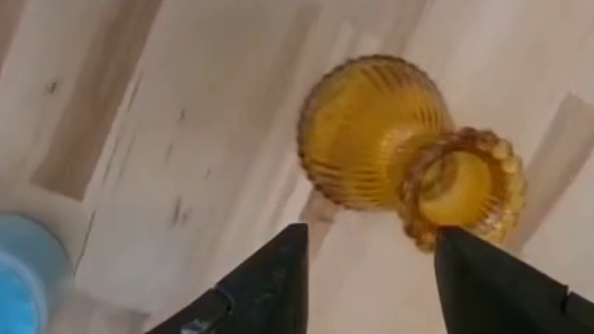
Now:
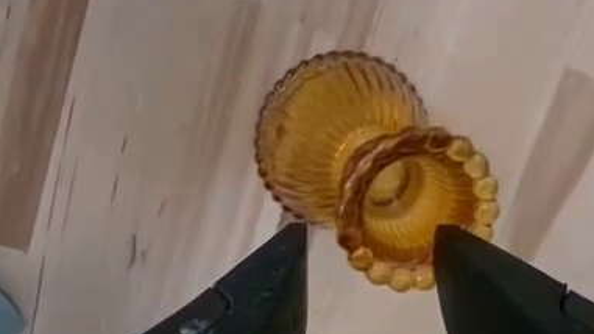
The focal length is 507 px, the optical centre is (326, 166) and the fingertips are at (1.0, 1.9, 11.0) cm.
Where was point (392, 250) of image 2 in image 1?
[433, 225]
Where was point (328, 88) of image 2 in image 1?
[371, 86]
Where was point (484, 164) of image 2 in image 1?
[518, 164]
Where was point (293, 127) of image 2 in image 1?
[337, 116]
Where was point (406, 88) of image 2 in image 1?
[435, 94]
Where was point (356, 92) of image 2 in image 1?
[395, 93]
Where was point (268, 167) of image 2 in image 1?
[309, 149]
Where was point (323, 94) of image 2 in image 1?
[366, 91]
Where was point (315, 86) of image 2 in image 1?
[362, 83]
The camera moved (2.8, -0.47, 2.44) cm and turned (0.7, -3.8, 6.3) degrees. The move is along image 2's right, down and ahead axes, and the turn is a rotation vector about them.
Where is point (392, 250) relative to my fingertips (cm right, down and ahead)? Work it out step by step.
Match in image 1: (433, 225)
Lens distortion: small
With the camera's turn undone = (433, 225) rotated by (-0.7, 3.8, -6.3) degrees = (475, 218)
Disparity in x = 475 - 392 = 83 px
Pixels from centre = 475 - 326 = 149 px
Depth = (focal length × move right - pixels from centre × move ahead) / disparity = (507 × 2.8 - 149 × 2.44) / 83 = (1419.6 - 363.56) / 83 = 1056.04 / 83 = 12.7 cm
Right of the camera = (x - centre x) × depth / focal length = (392 - 326) × 12.7 / 507 = 1.7 cm
Down from the camera = (y - centre y) × depth / focal length = (250 - 166) × 12.7 / 507 = 2.1 cm
From the fingertips = (right, down, depth) - fingertips = (1.7, 2.1, 12.7) - (1.0, 1.9, 11.0) = (0.7, 0.2, 1.7) cm
Is that point where the fingertips would close? no
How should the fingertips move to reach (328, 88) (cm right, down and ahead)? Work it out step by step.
Match in image 1: (371, 86)
Lens distortion: small
With the camera's turn undone = (371, 86) rotated by (-0.7, 3.8, -6.3) degrees = (396, 85)
Disparity in x = 396 - 328 = 68 px
Pixels from centre = 396 - 326 = 70 px
Depth = (focal length × move right - pixels from centre × move ahead) / disparity = (507 × 2.8 - 70 × 2.44) / 68 = (1419.6 - 170.8) / 68 = 1248.8 / 68 = 18.4 cm
Right of the camera = (x - centre x) × depth / focal length = (328 - 326) × 18.4 / 507 = 0.1 cm
Down from the camera = (y - centre y) × depth / focal length = (88 - 166) × 18.4 / 507 = -2.8 cm
From the fingertips = (right, down, depth) - fingertips = (0.1, -2.8, 18.4) - (1.0, 1.9, 11.0) = (-0.9, -4.7, 7.4) cm
Is that point where the fingertips would close? no
